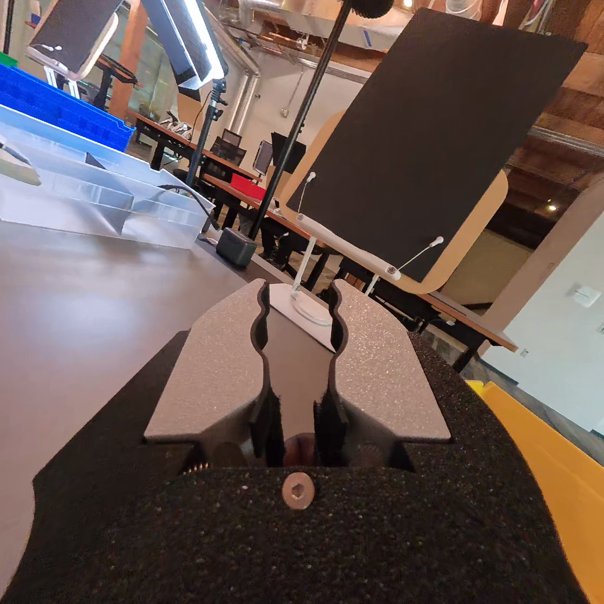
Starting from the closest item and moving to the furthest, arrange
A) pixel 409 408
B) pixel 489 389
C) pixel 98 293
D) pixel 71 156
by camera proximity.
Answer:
pixel 409 408, pixel 98 293, pixel 489 389, pixel 71 156

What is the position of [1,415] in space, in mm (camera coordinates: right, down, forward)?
(-182, 69, 169)

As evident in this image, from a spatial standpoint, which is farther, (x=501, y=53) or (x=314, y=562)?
(x=501, y=53)

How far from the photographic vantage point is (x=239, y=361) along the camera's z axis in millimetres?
82

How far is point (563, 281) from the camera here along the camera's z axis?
3579 millimetres

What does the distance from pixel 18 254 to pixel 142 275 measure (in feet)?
0.40

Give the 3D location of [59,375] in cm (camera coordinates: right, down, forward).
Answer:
(-18.1, 5.5, 20.7)

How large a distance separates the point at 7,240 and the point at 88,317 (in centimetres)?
15.9

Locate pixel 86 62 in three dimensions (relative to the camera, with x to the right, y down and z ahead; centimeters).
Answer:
(-63.2, -70.3, 80.9)

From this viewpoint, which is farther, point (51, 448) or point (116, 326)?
point (116, 326)

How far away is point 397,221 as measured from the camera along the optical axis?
0.46 m

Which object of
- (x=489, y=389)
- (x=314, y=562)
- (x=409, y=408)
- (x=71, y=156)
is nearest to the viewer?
(x=314, y=562)

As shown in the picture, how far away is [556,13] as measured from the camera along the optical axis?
2.59m

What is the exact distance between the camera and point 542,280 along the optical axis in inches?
149.20

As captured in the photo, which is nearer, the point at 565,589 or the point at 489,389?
the point at 565,589

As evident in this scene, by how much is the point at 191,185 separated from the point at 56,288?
32.36 inches

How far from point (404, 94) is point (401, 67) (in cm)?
5.6

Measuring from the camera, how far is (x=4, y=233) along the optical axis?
32.4 cm

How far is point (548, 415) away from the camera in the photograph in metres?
3.39

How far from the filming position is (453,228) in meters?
0.43

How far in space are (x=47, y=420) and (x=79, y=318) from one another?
0.12m

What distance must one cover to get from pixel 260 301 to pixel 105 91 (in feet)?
15.66

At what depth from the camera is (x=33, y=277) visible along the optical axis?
0.28 meters
